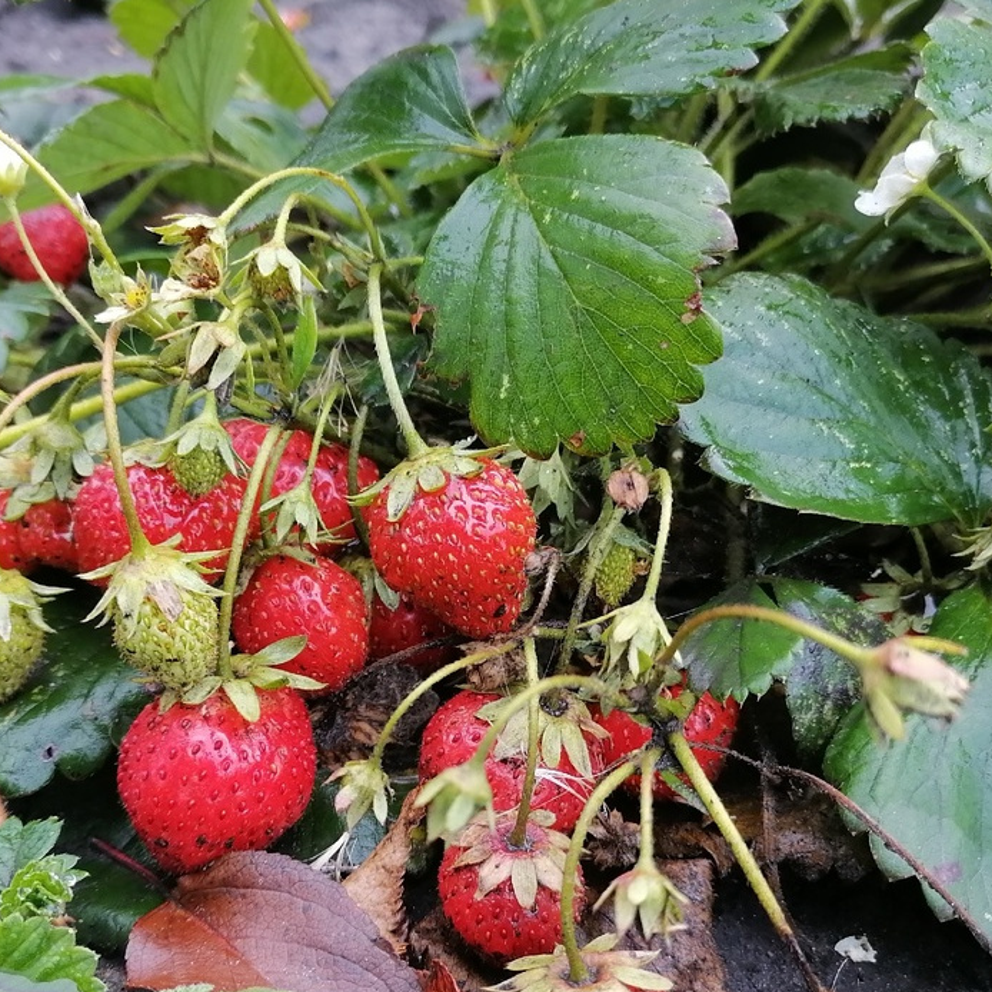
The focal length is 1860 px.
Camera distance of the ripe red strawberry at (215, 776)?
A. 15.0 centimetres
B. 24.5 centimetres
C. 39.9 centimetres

B.

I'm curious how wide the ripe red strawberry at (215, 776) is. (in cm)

2.7 centimetres

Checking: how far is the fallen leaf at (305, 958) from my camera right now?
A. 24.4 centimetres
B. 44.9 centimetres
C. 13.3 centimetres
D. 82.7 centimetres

A.

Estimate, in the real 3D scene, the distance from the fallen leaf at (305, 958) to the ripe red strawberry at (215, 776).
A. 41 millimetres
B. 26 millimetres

B.

